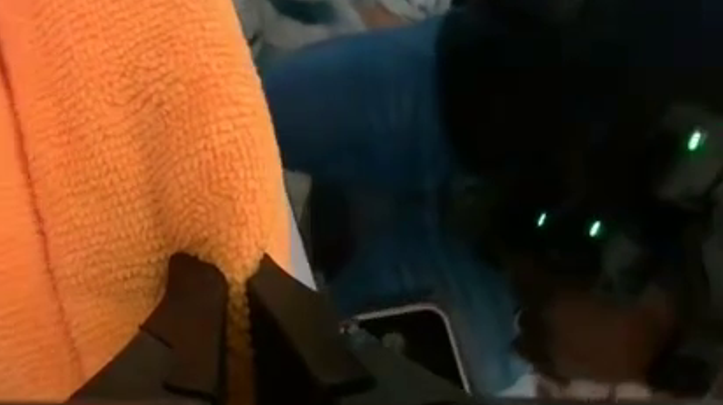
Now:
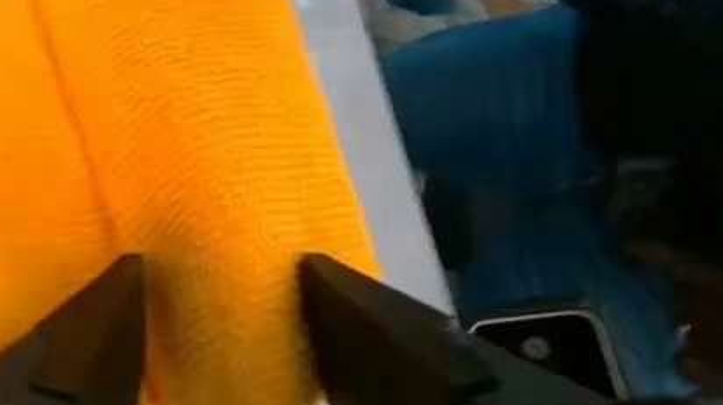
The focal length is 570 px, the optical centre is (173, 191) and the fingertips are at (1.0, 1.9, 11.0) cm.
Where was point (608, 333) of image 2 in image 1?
[451, 326]
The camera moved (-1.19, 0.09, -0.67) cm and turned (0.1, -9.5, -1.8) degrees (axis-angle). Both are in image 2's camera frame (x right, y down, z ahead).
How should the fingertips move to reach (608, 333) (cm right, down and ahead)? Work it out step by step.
Same point in image 1: (451, 326)
Lens distortion: too large to triangulate
Depth ≈ 19.6 cm
Right of the camera ≈ 15.2 cm
Down from the camera ≈ 5.0 cm
Offset = (right, down, depth) - fingertips = (15.2, 5.0, 19.6) - (1.0, 1.9, 11.0) = (14.2, 3.1, 8.6) cm
Between the fingers? no
